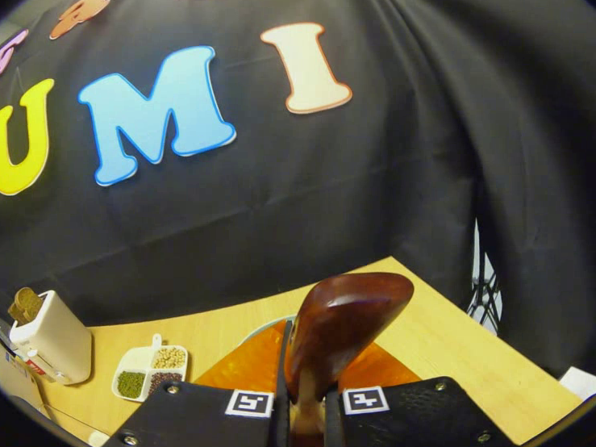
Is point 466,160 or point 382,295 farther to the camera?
point 466,160

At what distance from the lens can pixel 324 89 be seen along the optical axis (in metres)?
0.54

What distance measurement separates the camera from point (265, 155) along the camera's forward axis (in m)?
0.54

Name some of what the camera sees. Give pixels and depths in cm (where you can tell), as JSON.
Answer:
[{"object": "toaster", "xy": [52, 340]}, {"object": "dark wooden spoon", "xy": [346, 316], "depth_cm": 6.4}]

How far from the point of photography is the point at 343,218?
0.59m

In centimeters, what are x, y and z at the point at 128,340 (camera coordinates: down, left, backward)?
(28.6, 35.8, -40.9)

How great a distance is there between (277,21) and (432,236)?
751 millimetres

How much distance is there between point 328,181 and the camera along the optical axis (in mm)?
573

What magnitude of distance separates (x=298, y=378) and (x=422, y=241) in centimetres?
61.7

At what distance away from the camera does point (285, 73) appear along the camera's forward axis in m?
0.51

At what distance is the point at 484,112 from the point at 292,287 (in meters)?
0.67

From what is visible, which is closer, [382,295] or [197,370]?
[382,295]

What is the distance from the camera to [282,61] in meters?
0.50

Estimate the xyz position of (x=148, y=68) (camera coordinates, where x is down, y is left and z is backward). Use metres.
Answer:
(-0.398, 0.351, -0.423)

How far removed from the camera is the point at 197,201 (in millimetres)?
526

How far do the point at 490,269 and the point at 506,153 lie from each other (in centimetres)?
41.7

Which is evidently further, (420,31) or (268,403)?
(420,31)

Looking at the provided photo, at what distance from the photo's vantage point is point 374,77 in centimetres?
54.7
